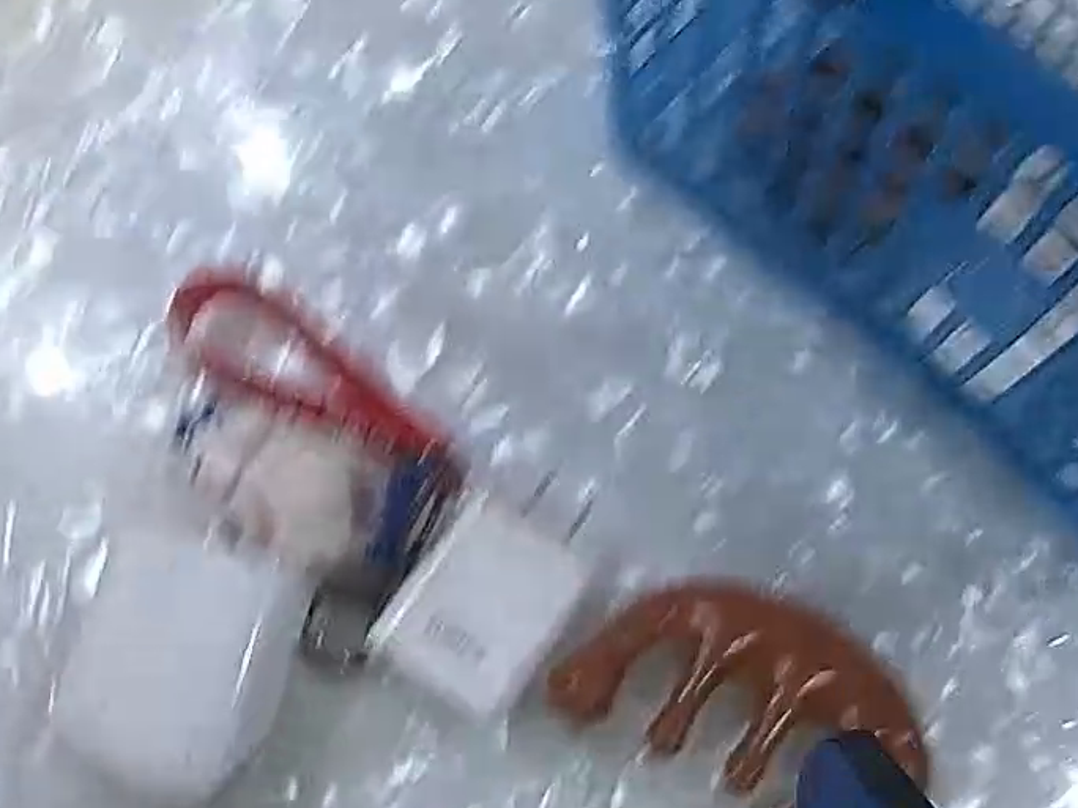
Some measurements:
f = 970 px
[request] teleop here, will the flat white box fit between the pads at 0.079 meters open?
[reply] Yep.
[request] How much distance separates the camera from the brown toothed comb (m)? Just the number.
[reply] 0.222
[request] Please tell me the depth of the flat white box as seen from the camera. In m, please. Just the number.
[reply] 0.223
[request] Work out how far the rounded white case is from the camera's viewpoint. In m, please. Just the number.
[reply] 0.217
